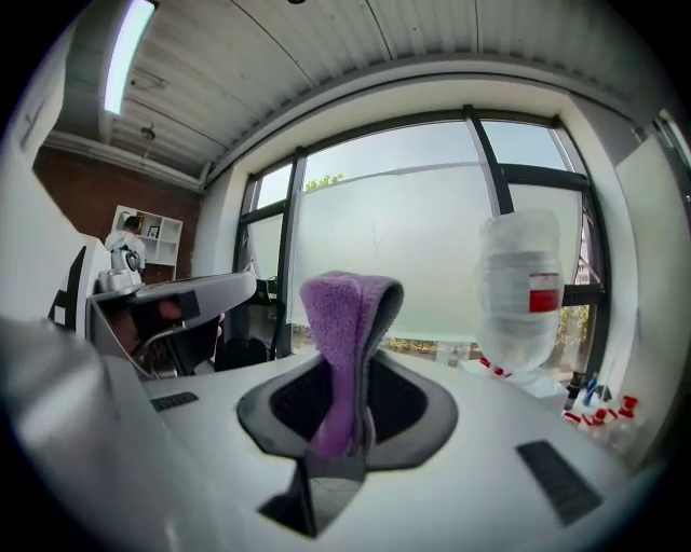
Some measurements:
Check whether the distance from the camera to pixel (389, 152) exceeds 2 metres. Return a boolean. False
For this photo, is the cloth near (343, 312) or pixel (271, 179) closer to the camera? cloth near (343, 312)
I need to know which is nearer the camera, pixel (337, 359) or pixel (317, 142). pixel (337, 359)
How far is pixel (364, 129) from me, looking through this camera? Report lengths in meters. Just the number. 1.22
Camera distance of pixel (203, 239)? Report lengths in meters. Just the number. 1.81
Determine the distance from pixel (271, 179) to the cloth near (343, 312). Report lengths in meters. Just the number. 2.29
